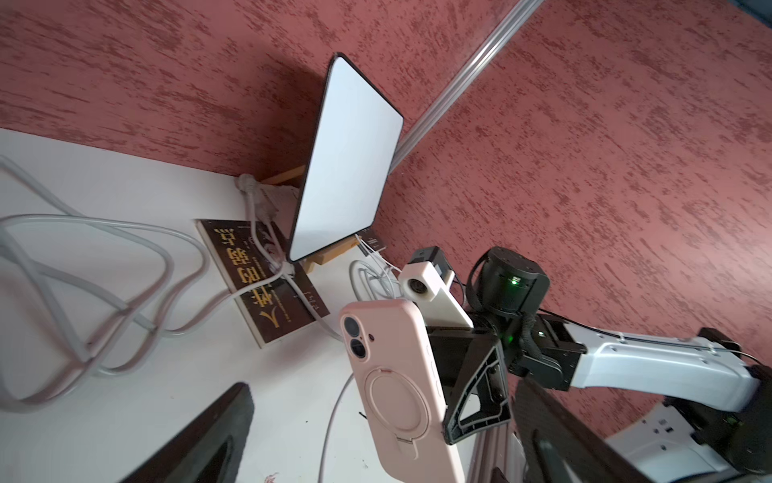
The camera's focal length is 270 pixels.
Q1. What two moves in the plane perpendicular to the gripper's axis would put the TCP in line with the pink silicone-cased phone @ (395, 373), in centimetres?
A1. right: 0.9, down: 8.6

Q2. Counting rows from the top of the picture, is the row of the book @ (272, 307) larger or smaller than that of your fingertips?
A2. Smaller.

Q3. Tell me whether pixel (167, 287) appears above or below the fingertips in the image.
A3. Above.

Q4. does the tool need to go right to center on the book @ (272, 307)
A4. No.

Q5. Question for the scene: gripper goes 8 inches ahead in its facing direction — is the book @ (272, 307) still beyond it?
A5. Yes.

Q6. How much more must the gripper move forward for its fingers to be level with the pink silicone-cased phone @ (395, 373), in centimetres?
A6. 7.6

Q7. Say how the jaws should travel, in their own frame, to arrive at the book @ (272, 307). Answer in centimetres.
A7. left: 16.6, down: 18.0, forward: 25.7

